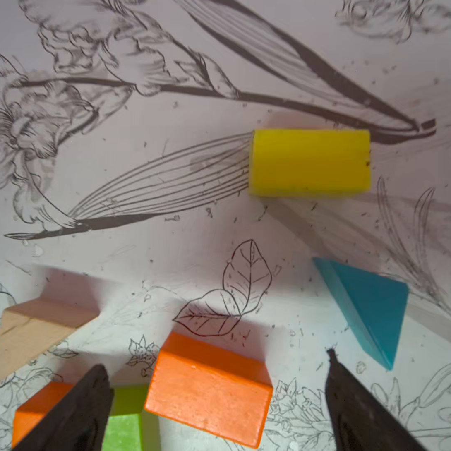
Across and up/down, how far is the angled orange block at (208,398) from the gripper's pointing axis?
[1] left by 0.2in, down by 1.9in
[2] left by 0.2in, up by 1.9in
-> [1] left by 0.2in, down by 1.9in
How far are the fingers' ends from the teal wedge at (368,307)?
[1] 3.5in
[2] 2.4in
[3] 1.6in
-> [1] 3.5in
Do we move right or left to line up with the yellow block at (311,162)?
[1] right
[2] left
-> [1] right
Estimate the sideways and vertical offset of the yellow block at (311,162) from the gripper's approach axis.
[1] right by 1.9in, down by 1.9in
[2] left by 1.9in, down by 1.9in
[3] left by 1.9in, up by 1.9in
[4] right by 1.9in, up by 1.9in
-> [4] right by 1.9in, up by 1.9in
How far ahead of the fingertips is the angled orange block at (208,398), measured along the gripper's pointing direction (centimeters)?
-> 2.5cm
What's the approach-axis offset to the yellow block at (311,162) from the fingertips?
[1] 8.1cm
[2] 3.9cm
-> [1] 8.1cm
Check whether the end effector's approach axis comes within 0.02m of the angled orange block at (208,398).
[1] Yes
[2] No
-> [2] No
